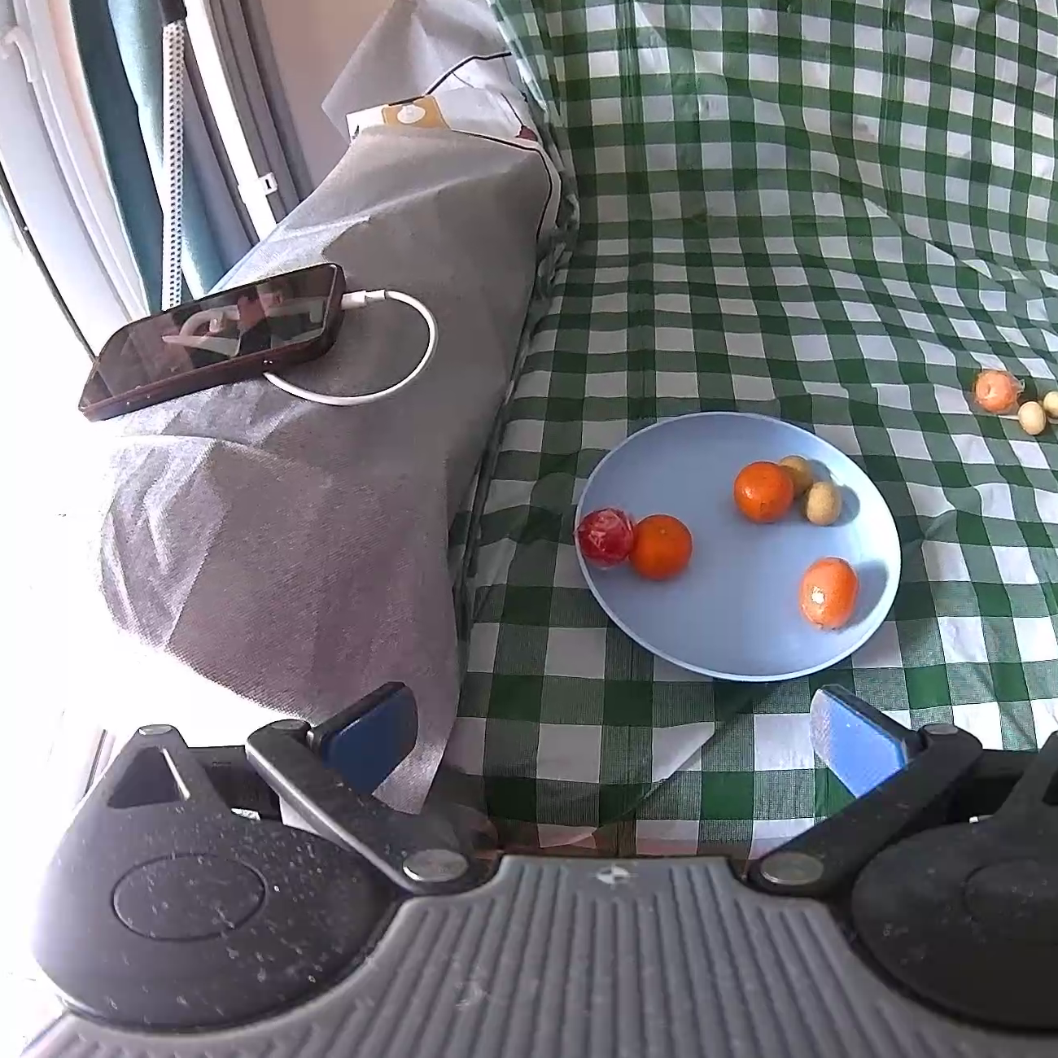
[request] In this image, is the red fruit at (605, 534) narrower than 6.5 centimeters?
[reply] Yes
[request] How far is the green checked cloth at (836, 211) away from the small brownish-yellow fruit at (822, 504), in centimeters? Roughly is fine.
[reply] Approximately 41 centimeters
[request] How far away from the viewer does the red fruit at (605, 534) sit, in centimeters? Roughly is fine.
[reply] Approximately 33 centimeters
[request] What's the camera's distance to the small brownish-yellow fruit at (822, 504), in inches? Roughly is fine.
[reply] Approximately 14 inches
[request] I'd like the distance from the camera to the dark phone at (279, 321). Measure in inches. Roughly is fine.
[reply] Approximately 10 inches
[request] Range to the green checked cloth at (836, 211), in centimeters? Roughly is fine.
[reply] Approximately 56 centimeters
